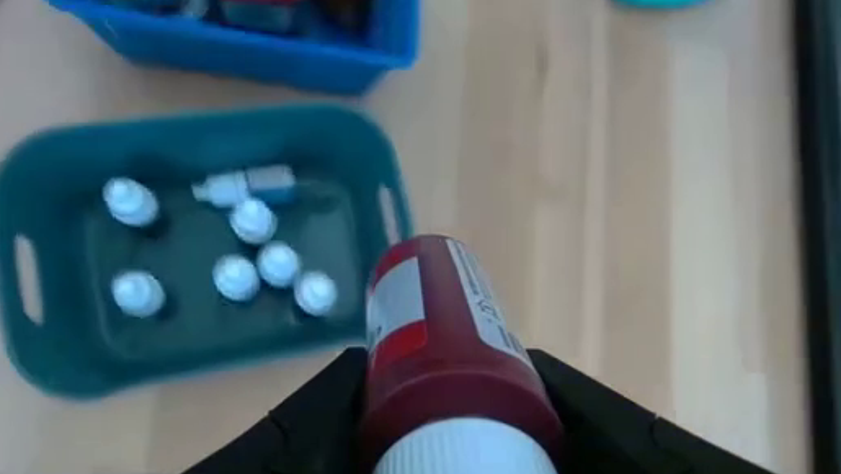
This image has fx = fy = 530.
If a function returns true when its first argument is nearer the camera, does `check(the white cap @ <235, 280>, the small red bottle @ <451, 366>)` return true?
No.
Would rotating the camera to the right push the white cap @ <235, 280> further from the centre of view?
Yes.
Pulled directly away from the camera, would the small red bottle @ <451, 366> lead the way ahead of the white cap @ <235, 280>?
No.
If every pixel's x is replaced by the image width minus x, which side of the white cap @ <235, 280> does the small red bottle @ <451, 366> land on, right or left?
Left.
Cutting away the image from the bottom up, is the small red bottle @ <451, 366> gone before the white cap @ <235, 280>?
Yes.
